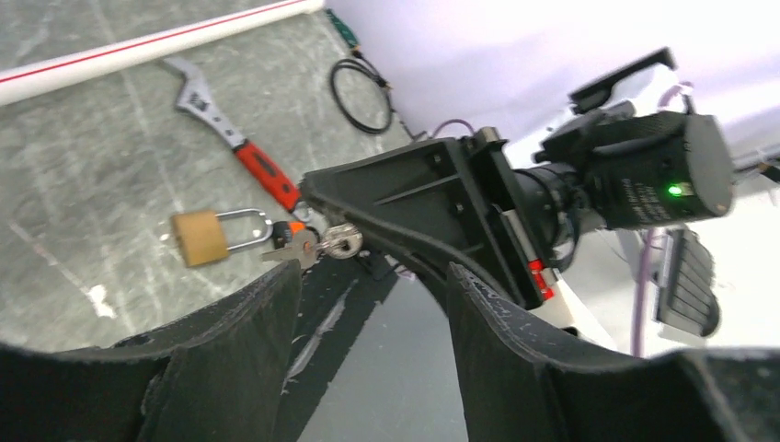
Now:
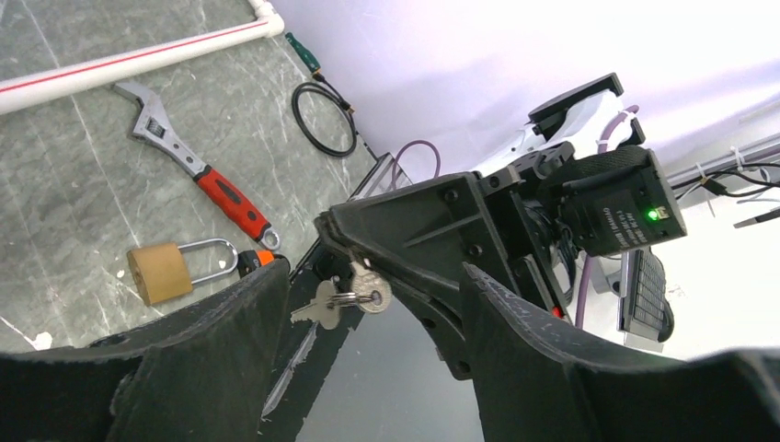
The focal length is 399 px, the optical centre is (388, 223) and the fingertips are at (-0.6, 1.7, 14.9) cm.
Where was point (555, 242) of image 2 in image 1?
[566, 209]
